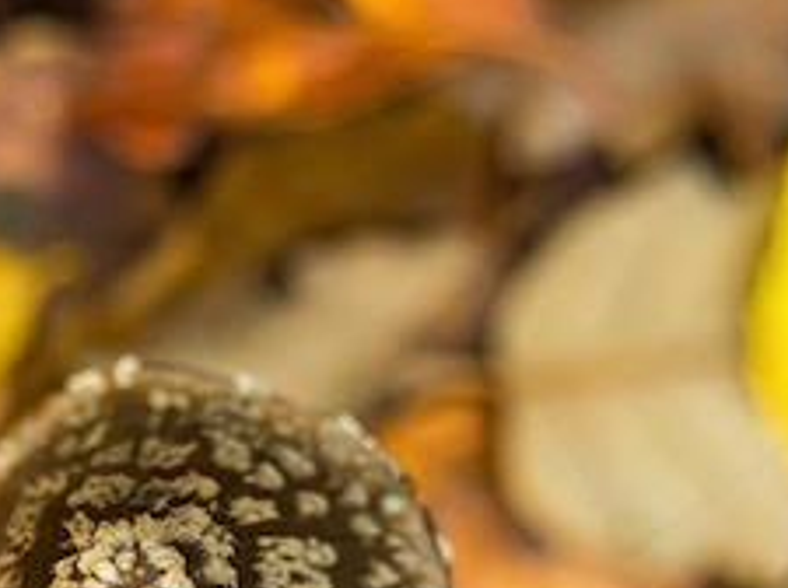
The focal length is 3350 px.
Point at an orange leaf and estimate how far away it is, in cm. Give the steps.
Position in the image: (225, 61)
Edge pixels: (99, 64), (439, 57)
Span in pixels = sqrt((439 - 99)**2 + (64 - 57)**2) = 340 px
Actual span ~ 5.0 cm
Distance = focal length * actual span / span in pixels = 3350 * 5.0 / 340 = 49.3 cm
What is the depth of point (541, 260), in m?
0.503
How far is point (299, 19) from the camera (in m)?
0.490
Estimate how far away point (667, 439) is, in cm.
49.8
